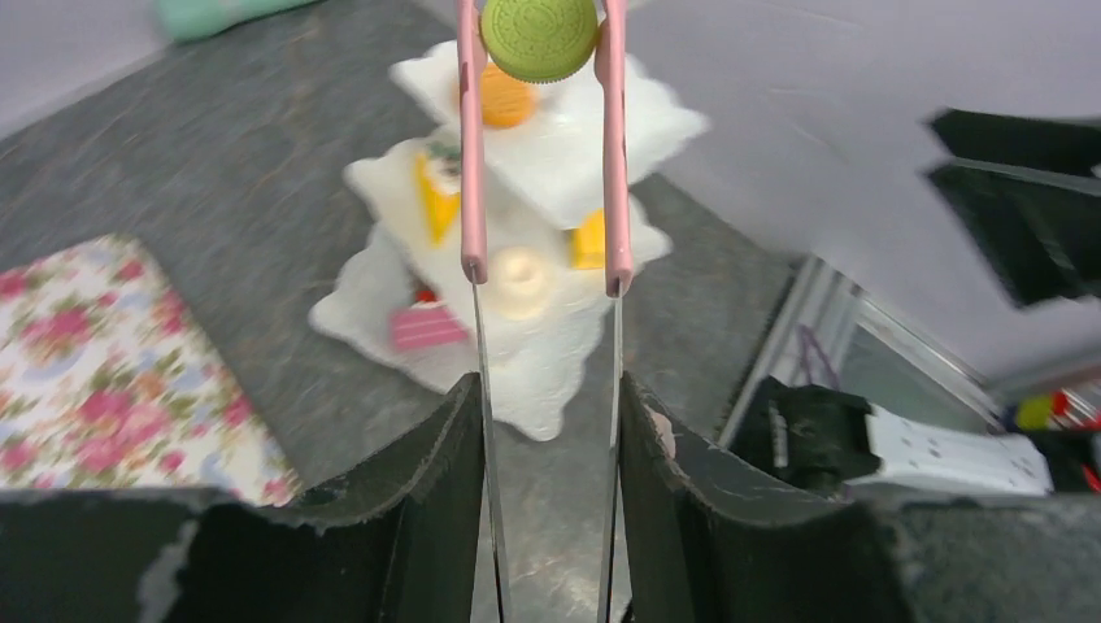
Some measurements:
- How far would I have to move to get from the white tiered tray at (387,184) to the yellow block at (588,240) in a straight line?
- About 16.1 cm
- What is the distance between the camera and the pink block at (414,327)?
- About 49.8 cm
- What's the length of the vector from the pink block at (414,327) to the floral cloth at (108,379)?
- About 24.0 cm
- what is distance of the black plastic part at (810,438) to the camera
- About 45.3 cm
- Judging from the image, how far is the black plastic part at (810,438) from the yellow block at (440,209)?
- About 34.4 cm
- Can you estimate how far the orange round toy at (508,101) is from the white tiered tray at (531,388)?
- About 28.1 cm
